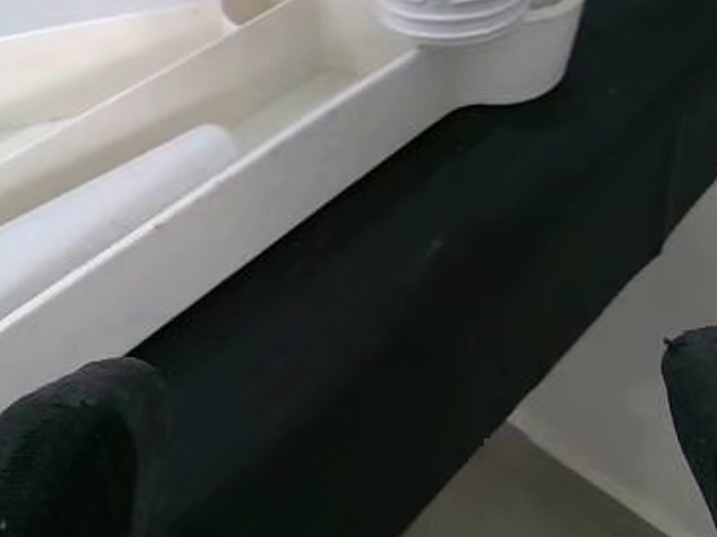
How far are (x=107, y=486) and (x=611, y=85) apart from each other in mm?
256

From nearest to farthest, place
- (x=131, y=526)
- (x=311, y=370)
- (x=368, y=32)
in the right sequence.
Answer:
(x=131, y=526), (x=311, y=370), (x=368, y=32)

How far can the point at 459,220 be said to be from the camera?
0.246 metres

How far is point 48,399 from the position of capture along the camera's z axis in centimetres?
8.1

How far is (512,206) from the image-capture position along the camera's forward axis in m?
0.251

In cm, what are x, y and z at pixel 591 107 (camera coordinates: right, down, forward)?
(8.2, -5.6, 28.1)

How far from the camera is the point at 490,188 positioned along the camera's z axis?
25.5 centimetres

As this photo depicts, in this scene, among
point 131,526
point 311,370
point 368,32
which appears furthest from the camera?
point 368,32

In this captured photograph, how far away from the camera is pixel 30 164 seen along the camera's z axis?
228 millimetres

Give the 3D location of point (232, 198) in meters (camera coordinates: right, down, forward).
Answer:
(-0.033, -0.018, 0.213)

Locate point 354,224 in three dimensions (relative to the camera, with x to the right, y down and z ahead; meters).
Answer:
(-0.001, -0.013, 0.246)

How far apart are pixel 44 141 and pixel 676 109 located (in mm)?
226

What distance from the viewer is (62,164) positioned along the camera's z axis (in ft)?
0.766

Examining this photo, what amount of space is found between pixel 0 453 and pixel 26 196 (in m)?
0.172

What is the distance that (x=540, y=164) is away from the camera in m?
0.262

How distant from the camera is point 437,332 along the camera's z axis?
0.781 ft

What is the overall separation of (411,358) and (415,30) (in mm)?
96

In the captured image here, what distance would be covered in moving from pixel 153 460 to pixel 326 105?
15.3 cm

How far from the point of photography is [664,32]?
1.028 ft

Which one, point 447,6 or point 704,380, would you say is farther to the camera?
point 447,6

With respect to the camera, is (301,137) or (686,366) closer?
(686,366)

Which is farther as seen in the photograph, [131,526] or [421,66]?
[421,66]
